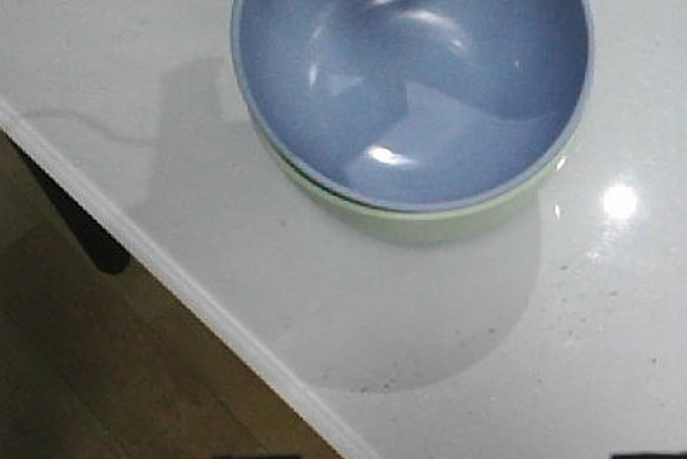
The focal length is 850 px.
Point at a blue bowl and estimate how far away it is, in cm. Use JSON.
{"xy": [423, 94], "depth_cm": 37.5}
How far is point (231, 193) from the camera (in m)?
0.38
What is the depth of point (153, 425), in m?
1.08
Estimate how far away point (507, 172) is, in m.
0.35
